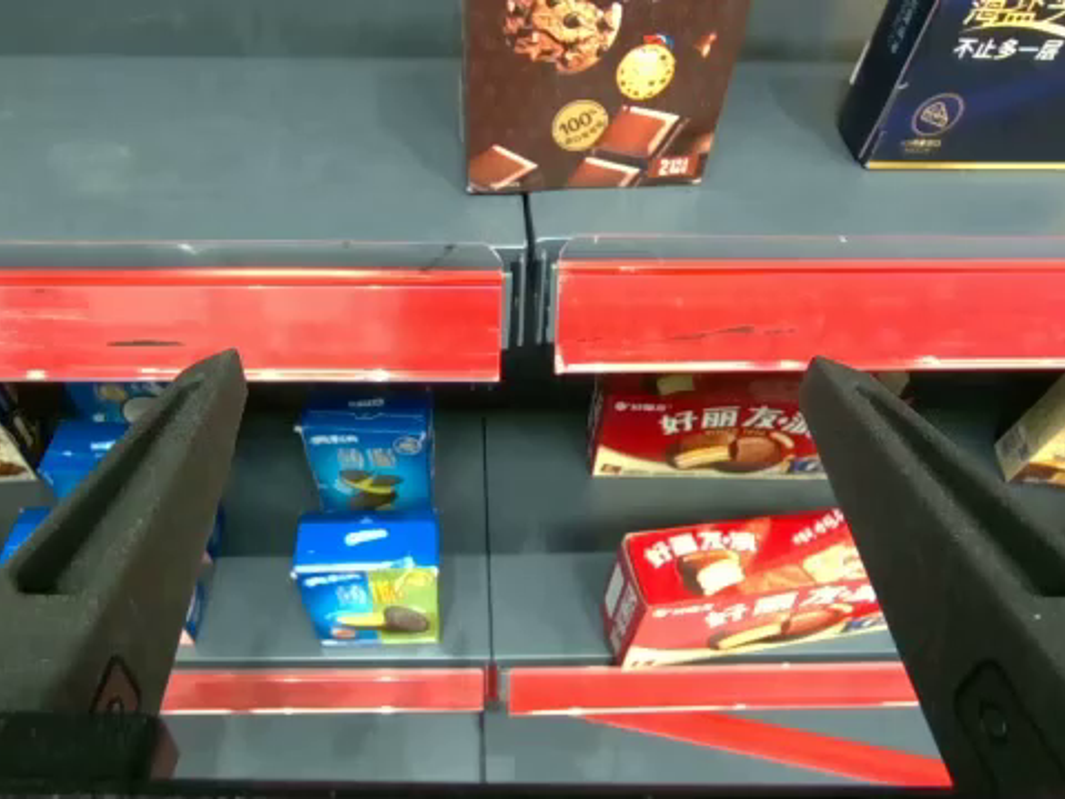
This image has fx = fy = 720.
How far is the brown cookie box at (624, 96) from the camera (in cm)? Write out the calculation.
Actual span ≈ 9.5 cm
Endpoints: (464, 96), (724, 96)
Apparent span = 724 - 464 = 260 px
Distance = focal length × actual span / apparent span = 720 × 9.5 / 260 = 26.3 cm
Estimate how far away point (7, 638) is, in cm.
6.6
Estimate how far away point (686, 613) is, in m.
0.53
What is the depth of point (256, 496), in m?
0.68
